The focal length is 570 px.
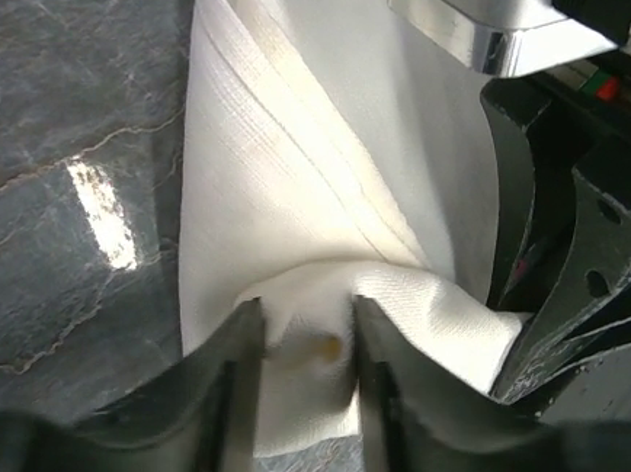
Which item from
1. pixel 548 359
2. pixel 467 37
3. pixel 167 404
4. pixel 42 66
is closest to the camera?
pixel 167 404

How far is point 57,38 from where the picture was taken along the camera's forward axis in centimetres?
12.9

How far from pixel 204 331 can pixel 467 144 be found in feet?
0.410

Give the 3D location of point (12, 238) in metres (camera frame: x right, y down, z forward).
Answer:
(-0.067, 0.001, 0.126)

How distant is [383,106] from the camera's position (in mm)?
190

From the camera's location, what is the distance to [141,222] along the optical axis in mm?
144

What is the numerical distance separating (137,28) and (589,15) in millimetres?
102

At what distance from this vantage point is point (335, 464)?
7.55 inches

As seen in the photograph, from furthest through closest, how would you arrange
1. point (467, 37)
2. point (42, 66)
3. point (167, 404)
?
point (42, 66), point (467, 37), point (167, 404)

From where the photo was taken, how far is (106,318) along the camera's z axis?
0.460 ft

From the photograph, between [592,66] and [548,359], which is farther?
[548,359]

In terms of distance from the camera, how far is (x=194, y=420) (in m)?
0.074

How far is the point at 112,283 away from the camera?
0.141m

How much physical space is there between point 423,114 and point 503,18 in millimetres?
109

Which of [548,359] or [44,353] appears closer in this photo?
[44,353]

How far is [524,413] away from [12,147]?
243mm

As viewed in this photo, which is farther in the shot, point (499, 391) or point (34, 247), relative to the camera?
point (499, 391)

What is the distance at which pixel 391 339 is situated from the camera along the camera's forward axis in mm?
112

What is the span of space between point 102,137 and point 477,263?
14.4 cm

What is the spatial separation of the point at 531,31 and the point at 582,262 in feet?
0.279

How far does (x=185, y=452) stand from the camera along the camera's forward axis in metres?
0.061

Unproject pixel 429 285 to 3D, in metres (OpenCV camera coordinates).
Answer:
(0.036, 0.015, 0.178)

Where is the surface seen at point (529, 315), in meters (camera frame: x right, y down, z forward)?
(0.075, 0.028, 0.200)
